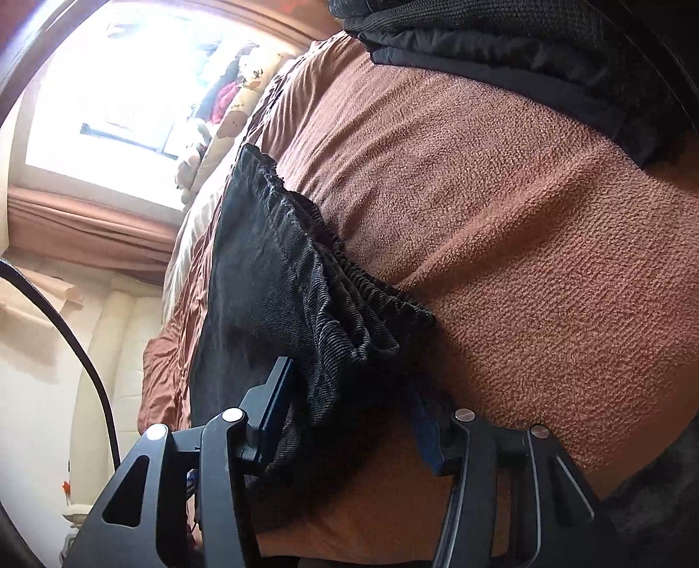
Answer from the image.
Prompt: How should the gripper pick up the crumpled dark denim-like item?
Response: Pinch a bunched fold near its gathered edge and lift slowly so the cloth doesn't slip or drag the bed cover along.

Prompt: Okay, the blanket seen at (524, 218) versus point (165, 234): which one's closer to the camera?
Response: blanket seen at (524, 218)

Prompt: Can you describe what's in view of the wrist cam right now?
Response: A gripper is over a bed with a fuzzy brownish-pink cover, with a rumpled piece of dark denim-like fabric between and beyond its jaws. A stack of folded dark cloth sits at the top right. A bright window with pinkish curtains is in the background at the upper left.

